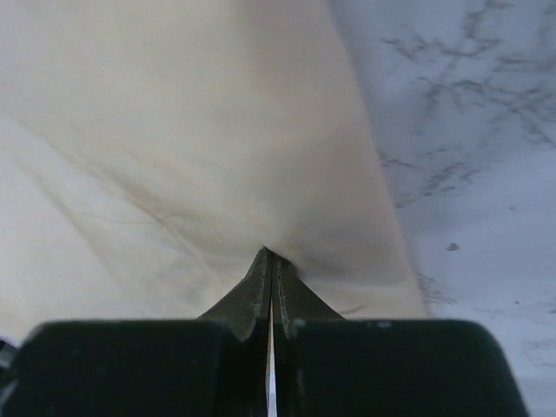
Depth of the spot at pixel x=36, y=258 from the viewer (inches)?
approximately 6.5 in
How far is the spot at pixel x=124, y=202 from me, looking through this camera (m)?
approximately 0.140 m
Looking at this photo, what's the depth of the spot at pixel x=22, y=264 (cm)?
approximately 16.9 cm
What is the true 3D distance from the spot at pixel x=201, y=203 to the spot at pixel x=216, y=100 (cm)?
approximately 4.3 cm
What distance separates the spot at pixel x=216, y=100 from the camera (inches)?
approximately 4.3 in
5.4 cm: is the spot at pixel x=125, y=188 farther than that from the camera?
yep
